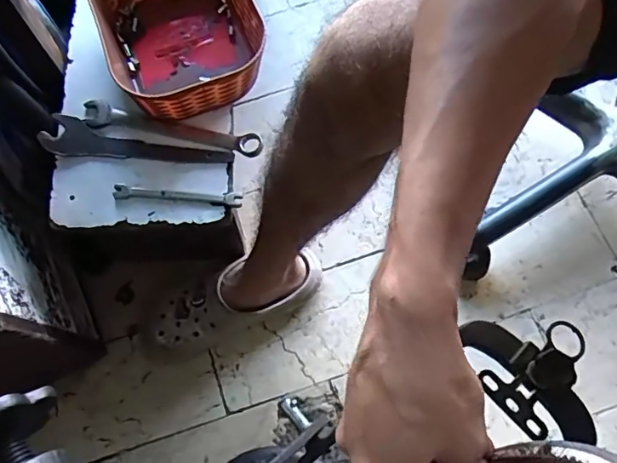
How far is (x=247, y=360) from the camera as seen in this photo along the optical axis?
2.326 ft

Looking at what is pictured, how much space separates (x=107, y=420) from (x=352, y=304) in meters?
0.377

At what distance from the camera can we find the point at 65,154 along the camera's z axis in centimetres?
52.8

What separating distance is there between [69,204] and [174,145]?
0.417ft

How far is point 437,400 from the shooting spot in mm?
238

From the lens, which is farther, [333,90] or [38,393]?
[333,90]

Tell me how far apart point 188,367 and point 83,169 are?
31.7 centimetres

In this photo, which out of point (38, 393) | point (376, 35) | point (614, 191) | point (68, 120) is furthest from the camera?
point (614, 191)

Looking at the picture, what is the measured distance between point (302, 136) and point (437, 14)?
4.84 inches

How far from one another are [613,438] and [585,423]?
382 millimetres

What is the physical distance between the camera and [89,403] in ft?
2.235

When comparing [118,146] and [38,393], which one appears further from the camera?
[118,146]

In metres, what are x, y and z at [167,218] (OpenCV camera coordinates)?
(-0.147, -0.014, 0.517)

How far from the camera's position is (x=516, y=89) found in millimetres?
258

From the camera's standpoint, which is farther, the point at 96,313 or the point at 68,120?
the point at 96,313

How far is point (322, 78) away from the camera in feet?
1.043

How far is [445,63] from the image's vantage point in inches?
10.02

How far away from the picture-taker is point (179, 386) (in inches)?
27.36

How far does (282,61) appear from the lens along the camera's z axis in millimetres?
861

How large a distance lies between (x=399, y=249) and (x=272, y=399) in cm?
50.8

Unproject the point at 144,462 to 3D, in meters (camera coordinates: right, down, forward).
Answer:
(-0.221, 0.311, 0.668)

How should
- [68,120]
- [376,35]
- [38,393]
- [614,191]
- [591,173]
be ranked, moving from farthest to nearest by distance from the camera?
[614,191] → [591,173] → [68,120] → [376,35] → [38,393]

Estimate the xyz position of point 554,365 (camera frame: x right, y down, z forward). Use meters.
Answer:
(0.186, 0.102, 0.400)
